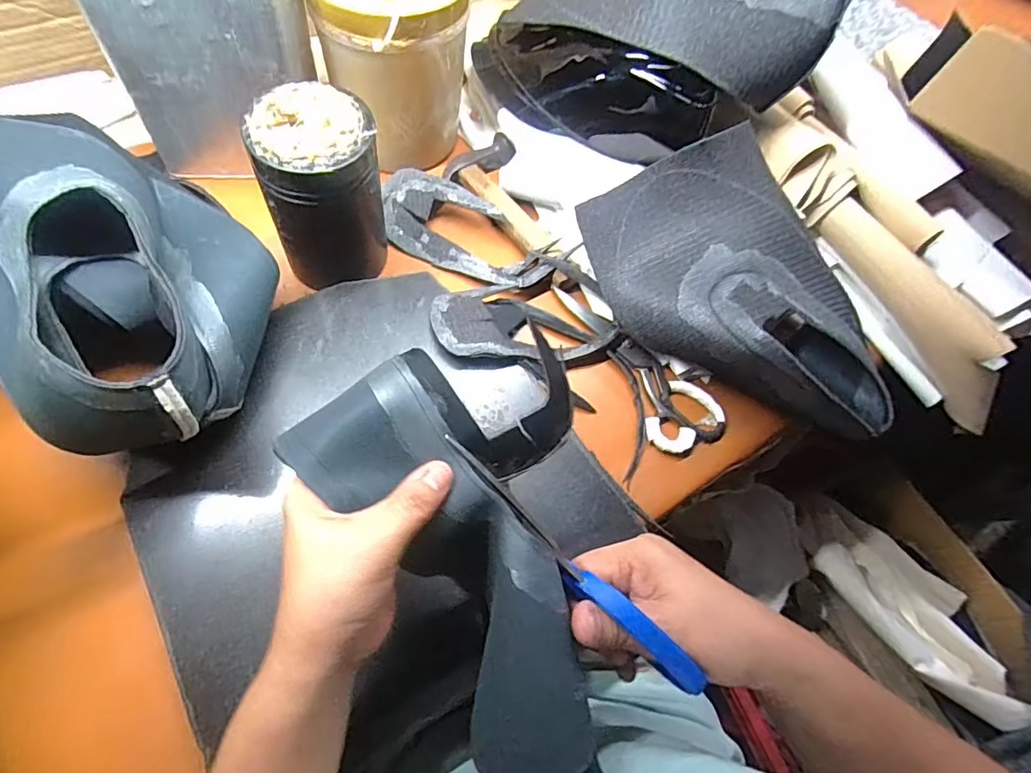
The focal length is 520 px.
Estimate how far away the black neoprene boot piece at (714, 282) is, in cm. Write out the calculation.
Edges: (693, 143), (863, 441)
Real size ≈ 28.6 cm
Size in pixels = √((863 - 693)² + (441 - 143)²) = 343 px
Depth = focal length · real size / size in pixels = 520 · 28.6 / 343 = 43.4 cm
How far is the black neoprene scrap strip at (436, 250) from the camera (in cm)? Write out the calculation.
Edges: (381, 189), (560, 269)
Real size ≈ 19.1 cm
Size in pixels = √((560 - 381)² + (269 - 189)²) = 196 px
Depth = focal length · real size / size in pixels = 520 · 19.1 / 196 = 50.7 cm
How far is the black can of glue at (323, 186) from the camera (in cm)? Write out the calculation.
Edges: (294, 82), (339, 284)
Real size ≈ 17.0 cm
Size in pixels = √((339 - 294)² + (284 - 82)²) = 207 px
Depth = focal length · real size / size in pixels = 520 · 17.0 / 207 = 42.7 cm
